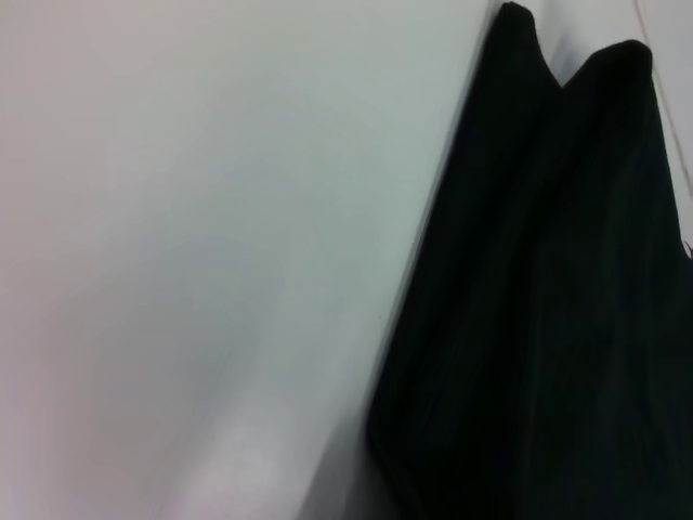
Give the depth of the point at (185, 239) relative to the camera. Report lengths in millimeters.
Its depth is about 147 millimeters.
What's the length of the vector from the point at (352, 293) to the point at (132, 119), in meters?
Roughly 0.079 meters.
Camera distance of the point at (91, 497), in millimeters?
It's about 132 millimeters away.
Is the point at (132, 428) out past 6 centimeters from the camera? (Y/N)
Y
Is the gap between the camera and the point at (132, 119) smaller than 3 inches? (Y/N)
N
